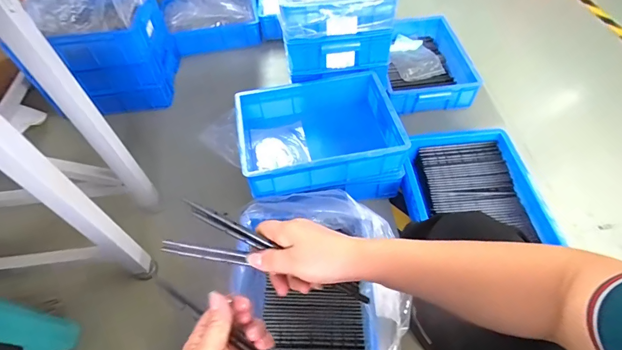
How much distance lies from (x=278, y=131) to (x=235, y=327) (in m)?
0.725

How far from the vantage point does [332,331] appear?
2.518ft

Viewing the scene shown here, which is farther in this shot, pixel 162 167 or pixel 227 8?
pixel 227 8

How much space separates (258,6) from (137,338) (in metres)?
1.323

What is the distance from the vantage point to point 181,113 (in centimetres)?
121.9

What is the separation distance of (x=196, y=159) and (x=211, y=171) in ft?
0.215

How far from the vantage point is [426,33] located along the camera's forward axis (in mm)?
1532

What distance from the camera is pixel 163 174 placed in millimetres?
1164

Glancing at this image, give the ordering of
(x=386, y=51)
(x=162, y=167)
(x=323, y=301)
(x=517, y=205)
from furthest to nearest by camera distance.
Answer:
(x=162, y=167) → (x=386, y=51) → (x=517, y=205) → (x=323, y=301)

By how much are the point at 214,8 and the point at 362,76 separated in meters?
0.793

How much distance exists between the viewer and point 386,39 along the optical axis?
1.008 meters

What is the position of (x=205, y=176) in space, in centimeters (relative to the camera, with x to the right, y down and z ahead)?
(-37.7, 0.4, 126.6)

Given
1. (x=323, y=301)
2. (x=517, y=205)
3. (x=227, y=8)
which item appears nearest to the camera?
(x=323, y=301)

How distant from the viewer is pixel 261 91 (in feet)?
3.350

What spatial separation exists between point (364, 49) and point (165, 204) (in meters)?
0.785

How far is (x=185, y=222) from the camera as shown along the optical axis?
46.26 inches

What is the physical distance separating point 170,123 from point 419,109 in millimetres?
854

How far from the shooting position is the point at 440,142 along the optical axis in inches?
40.29

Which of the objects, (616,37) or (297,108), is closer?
(297,108)

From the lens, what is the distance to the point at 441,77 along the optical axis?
129.0 cm

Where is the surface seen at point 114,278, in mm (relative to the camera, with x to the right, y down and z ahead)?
(-491, 259, 887)

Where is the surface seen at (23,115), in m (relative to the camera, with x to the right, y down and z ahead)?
(-0.974, -0.202, 1.203)

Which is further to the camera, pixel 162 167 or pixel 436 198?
pixel 162 167
